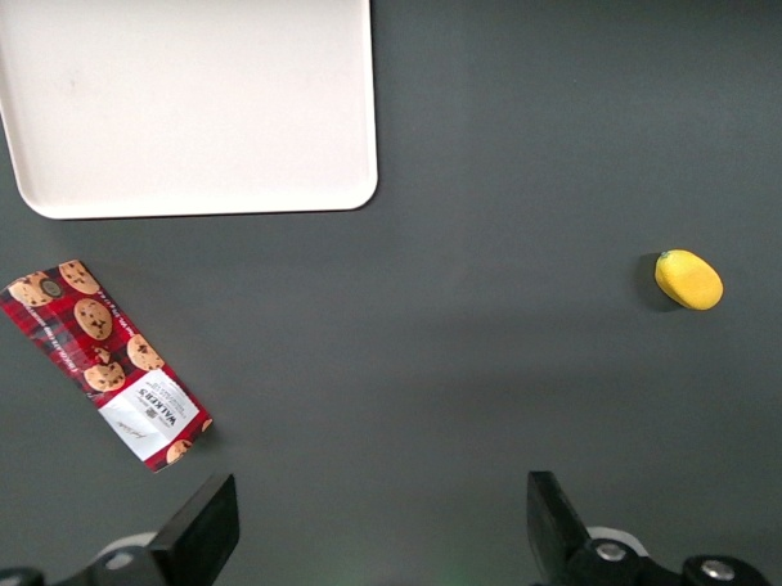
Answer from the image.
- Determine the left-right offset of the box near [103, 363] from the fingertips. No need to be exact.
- left 12in
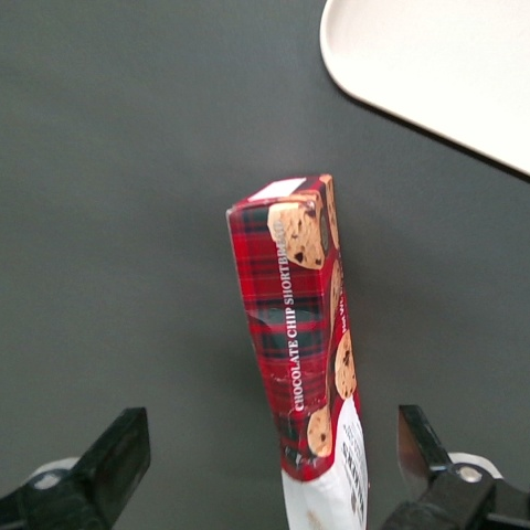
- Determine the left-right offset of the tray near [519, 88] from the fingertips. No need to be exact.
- right 5in
